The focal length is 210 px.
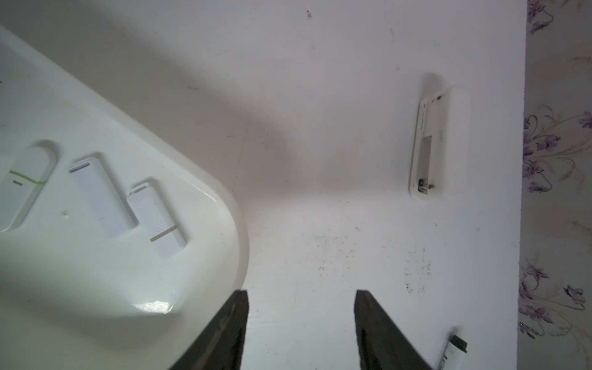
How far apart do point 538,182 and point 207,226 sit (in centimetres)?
46.3

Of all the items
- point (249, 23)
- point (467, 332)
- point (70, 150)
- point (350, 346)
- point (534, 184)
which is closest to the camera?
point (70, 150)

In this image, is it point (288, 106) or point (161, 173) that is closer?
point (161, 173)

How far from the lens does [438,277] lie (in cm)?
23.5

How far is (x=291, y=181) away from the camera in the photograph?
0.192 m

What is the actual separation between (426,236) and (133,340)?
0.286m

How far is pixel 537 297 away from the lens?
0.306 m

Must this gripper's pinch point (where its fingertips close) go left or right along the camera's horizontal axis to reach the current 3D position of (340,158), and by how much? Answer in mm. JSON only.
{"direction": "right", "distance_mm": 43}

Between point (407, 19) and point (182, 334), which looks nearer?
point (182, 334)

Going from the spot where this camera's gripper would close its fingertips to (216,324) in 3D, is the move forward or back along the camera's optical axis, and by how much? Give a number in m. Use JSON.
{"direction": "back", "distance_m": 0.023}

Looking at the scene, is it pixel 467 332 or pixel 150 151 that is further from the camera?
pixel 467 332

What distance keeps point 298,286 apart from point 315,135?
134mm

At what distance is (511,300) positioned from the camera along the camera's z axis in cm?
26.3

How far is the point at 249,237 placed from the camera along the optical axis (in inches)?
7.21

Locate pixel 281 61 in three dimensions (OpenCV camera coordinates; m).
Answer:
(-0.014, -0.105, 0.190)

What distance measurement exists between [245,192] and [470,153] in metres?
0.263

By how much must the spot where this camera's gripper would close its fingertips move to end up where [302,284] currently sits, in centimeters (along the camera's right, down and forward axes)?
(0.6, 3.8, 10.0)

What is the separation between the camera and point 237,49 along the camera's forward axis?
0.181m

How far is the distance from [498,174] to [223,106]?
12.97 inches

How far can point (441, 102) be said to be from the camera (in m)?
0.201

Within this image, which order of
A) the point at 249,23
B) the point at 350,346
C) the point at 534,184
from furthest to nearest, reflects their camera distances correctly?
the point at 534,184, the point at 350,346, the point at 249,23

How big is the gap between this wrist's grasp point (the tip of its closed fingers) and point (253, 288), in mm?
103

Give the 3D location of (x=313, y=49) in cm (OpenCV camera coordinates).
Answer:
(1.6, -12.0, 19.8)

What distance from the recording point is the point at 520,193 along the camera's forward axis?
268 mm

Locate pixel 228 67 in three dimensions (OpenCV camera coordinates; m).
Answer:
(-0.059, -0.093, 0.178)

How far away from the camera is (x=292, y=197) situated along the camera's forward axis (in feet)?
0.632

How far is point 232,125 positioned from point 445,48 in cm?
25.4
